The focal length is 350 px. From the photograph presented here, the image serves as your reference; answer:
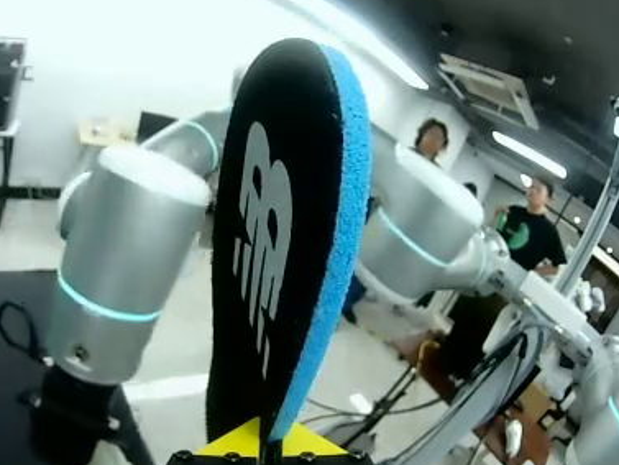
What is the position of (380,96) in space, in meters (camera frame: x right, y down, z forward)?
(0.914, -1.763, 4.161)

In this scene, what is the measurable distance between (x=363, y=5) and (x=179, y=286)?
312.3cm

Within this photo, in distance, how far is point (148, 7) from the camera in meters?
2.203

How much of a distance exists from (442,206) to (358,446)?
1.140m

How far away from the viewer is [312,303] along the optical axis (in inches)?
3.33

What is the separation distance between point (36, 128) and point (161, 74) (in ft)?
3.753

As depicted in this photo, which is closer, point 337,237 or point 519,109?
point 337,237

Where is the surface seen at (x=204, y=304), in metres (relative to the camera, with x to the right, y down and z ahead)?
(-0.703, 0.475, 2.212)

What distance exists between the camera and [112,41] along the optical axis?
216.5cm

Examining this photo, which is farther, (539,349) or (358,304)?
(358,304)

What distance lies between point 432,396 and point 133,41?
3640 millimetres

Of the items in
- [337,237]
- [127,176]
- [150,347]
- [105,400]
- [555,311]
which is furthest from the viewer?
[150,347]

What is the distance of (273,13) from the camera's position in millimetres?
2879

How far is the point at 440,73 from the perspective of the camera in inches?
132.96

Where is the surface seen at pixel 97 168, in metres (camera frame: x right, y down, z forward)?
(-0.149, -0.052, 0.214)

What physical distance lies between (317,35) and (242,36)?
86.8 cm

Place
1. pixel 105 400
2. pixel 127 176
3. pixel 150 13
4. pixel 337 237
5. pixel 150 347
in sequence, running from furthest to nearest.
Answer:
1. pixel 150 13
2. pixel 150 347
3. pixel 105 400
4. pixel 127 176
5. pixel 337 237

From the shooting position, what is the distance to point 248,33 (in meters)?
2.852

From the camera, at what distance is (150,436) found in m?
1.154

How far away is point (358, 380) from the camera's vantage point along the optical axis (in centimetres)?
213.0

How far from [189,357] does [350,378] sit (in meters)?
1.054

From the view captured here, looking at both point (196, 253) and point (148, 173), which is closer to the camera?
point (148, 173)

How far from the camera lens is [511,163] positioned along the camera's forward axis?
4.972 meters
